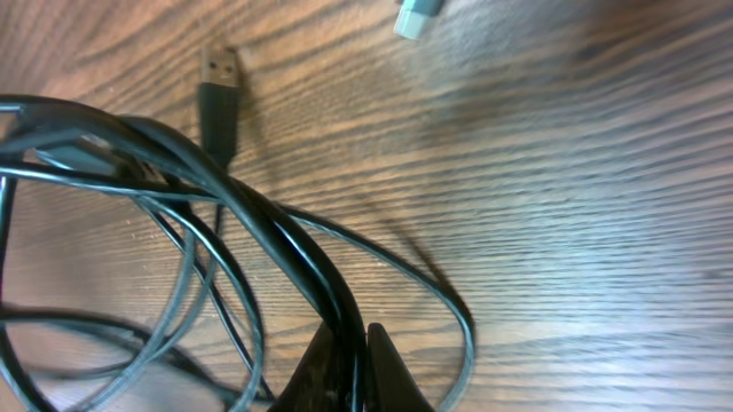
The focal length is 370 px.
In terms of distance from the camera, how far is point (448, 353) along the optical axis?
166 mm

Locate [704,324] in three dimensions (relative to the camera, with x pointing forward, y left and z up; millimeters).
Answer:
(112, -104, -37)

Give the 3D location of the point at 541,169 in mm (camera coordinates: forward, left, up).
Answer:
(110, -53, 10)

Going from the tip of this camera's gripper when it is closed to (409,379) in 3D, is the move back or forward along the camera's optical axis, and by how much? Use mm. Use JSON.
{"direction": "back", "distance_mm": 30}

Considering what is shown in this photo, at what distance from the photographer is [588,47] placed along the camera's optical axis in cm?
9.1

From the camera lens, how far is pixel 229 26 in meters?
0.131

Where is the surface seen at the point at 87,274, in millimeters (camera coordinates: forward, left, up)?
(304, 228, -58)

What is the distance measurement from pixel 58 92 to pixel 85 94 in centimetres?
2.2

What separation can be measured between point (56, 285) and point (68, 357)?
0.623 feet

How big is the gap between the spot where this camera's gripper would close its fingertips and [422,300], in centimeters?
6.7

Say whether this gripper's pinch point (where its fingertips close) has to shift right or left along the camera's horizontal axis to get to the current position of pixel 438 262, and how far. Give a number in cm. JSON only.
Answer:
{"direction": "right", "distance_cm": 2.9}

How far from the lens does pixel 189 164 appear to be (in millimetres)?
89

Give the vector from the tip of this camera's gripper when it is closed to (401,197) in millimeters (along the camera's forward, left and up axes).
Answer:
(41, -14, 37)

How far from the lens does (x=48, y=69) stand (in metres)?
0.189

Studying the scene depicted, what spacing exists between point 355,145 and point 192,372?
275 millimetres

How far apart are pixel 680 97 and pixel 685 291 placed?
2.33 inches

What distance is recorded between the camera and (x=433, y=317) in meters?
0.159

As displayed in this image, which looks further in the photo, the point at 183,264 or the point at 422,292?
the point at 183,264

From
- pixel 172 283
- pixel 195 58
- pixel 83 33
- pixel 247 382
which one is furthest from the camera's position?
pixel 247 382

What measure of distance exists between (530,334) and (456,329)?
2.9 centimetres

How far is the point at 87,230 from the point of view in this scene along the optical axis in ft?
0.862

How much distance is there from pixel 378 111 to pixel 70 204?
0.810ft

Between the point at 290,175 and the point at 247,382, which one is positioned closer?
the point at 290,175

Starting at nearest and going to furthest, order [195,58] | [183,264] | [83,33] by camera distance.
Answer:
[195,58] → [83,33] → [183,264]

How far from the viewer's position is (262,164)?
157 mm

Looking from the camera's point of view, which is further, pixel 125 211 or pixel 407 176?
pixel 125 211

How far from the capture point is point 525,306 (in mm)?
136
